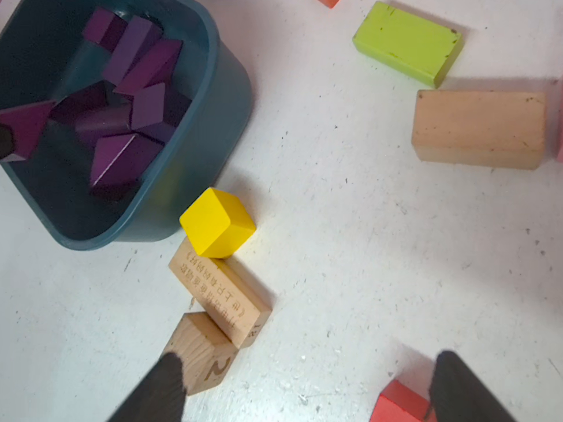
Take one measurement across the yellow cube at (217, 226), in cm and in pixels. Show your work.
Real size ≈ 4.0 cm
Endpoints: (194, 202), (238, 247)
Size in the image = √((238 − 194)² + (247 − 202)²) = 63 px
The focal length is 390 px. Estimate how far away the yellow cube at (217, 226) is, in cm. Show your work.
Depth = focal length × real size ÷ size in the image = 390 × 4.0 ÷ 63 = 24.8 cm
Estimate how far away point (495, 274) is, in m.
0.200
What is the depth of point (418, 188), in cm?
22.8
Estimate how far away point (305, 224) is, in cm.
25.0
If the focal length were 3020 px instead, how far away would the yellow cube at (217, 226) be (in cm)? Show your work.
Depth = focal length × real size ÷ size in the image = 3020 × 4.0 ÷ 63 = 191.7 cm
